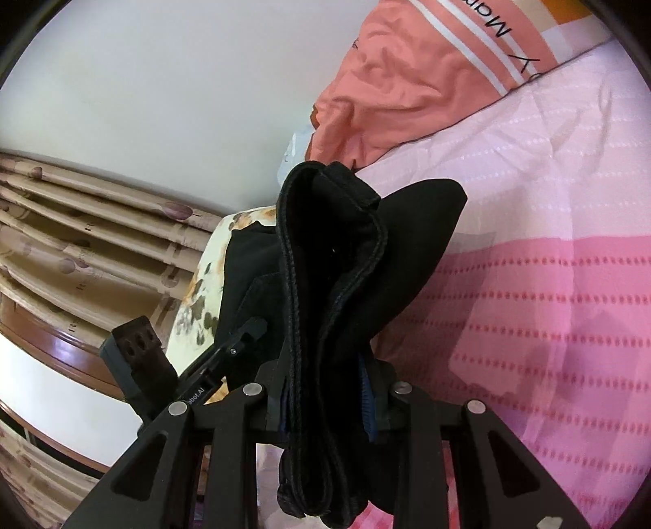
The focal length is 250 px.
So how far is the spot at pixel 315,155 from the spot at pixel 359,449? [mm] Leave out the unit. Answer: 352
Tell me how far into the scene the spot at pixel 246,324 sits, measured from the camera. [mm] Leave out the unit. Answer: 209
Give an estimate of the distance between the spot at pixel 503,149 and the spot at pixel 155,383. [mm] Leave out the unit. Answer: 341
